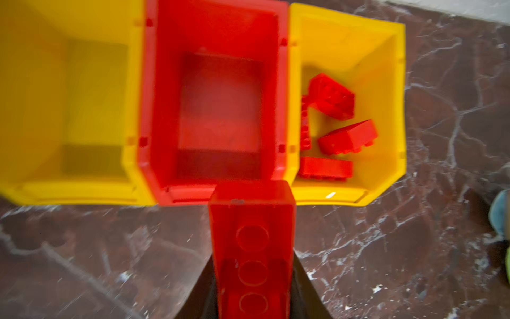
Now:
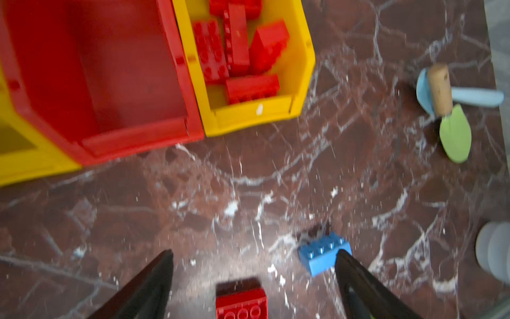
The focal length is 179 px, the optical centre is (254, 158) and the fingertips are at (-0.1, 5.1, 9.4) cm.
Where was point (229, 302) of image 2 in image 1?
out of view
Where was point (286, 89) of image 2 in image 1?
[360, 182]
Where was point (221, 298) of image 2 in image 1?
out of view
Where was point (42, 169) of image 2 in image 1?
[126, 199]
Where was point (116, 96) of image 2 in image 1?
[200, 141]
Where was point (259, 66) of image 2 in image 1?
[336, 151]
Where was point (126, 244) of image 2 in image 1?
[166, 282]
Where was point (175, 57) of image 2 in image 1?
[279, 144]
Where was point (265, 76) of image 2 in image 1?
[339, 162]
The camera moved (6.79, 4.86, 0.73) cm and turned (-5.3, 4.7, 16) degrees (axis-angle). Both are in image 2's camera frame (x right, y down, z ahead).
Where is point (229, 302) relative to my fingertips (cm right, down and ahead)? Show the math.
Match in image 1: out of view, so can't triangulate
Estimated depth: about 22.2 cm
Right of the camera: about -3.1 cm
Down from the camera: about 16.7 cm
From the fingertips = (right, down, depth) - fingertips = (-3.1, 16.7, 22.2) - (-0.1, 5.1, 9.4) = (-3.0, 11.6, 12.8) cm
Between the fingers? no
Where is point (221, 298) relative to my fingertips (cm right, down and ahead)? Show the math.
Match in image 1: out of view, so can't triangulate
Estimated depth: about 22.9 cm
Right of the camera: about -4.1 cm
Down from the camera: about 16.7 cm
From the fingertips = (right, down, depth) - fingertips = (-4.1, 16.7, 22.9) - (-0.1, 5.1, 9.4) = (-4.0, 11.6, 13.5) cm
Between the fingers? no
